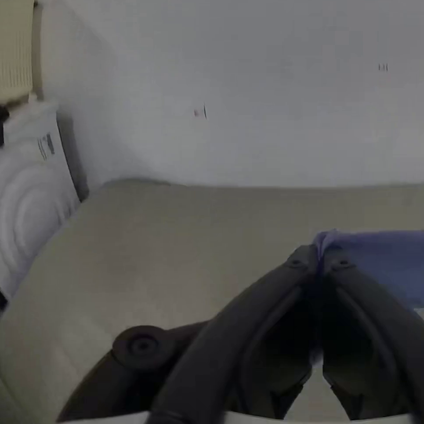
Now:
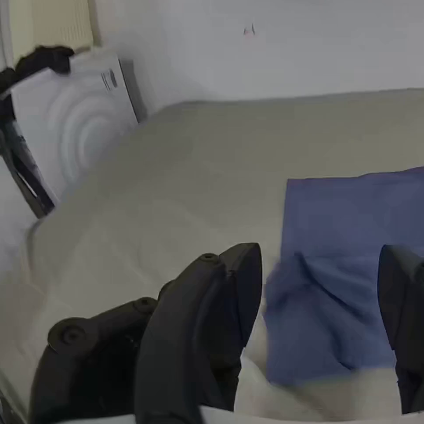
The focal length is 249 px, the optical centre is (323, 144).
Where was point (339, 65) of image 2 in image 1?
[295, 160]
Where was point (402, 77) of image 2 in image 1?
[358, 174]
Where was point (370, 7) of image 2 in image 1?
[335, 102]
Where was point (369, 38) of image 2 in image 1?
[330, 135]
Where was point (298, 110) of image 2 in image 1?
[252, 220]
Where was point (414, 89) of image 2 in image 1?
[370, 188]
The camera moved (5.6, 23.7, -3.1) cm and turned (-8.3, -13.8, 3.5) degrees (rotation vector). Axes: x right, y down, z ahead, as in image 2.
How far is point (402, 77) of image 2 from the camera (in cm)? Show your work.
Match in image 1: (358, 174)
Lens distortion: too large to triangulate
Depth by eye ≈ 96.6 cm
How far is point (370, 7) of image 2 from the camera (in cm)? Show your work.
Match in image 1: (335, 102)
Lens distortion: too large to triangulate
Depth by eye ≈ 84.0 cm
